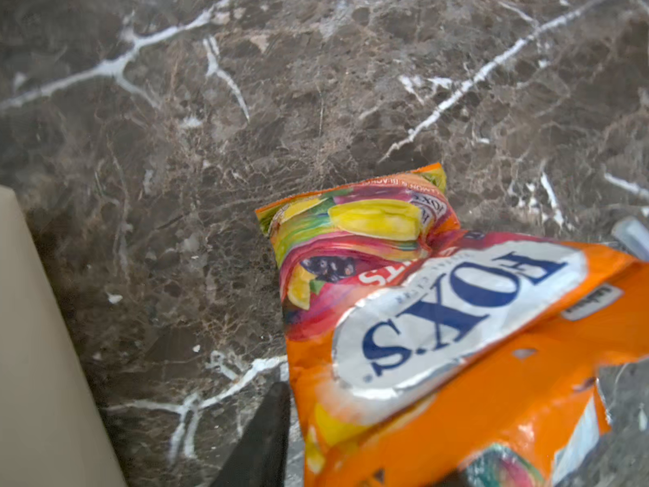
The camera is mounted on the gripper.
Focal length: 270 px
<question>Using the camera on my hand, how far up or down is the small orange packet at 477,337 from where I point, in cm? Round it. Format: JSON Positive means up.</question>
<answer>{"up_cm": 3}</answer>
<question>In this wrist-cam shot, is the small orange packet at 477,337 right of the fingers? Format: JSON</question>
<answer>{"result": true}</answer>
